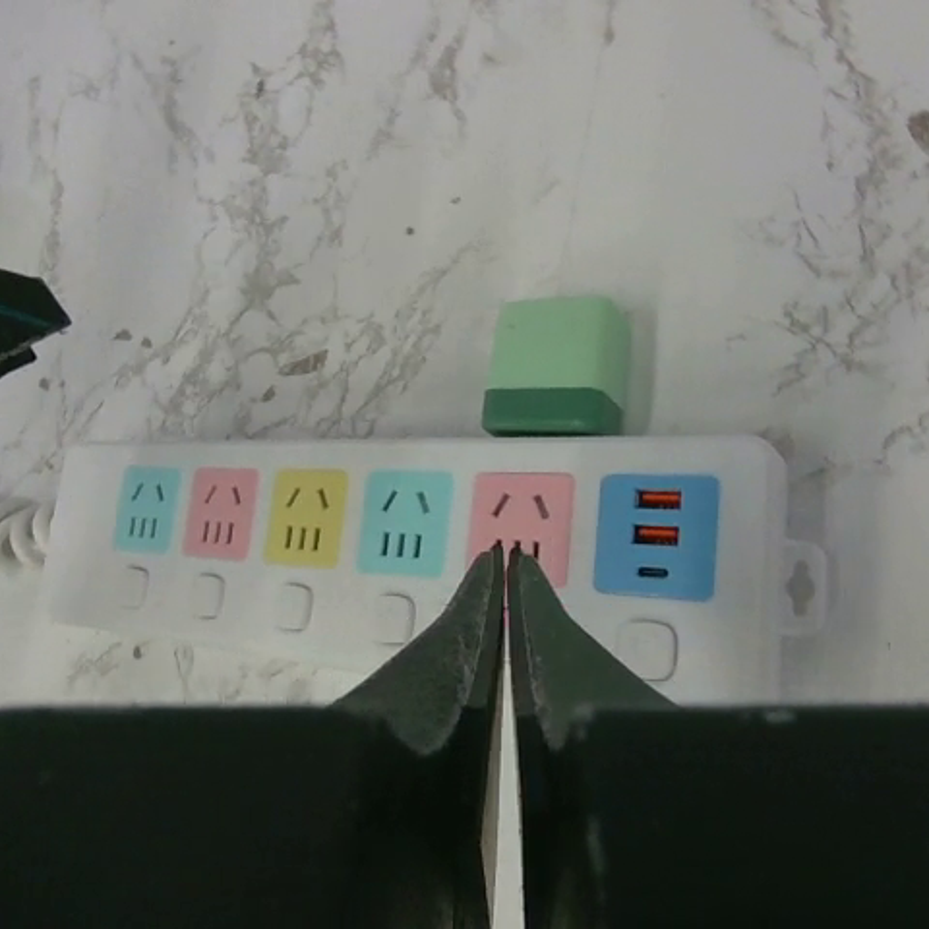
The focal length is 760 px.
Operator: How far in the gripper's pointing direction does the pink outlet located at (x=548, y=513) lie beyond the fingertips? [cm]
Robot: 5.3 cm
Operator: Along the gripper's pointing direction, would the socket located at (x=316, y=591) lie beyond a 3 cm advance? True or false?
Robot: True
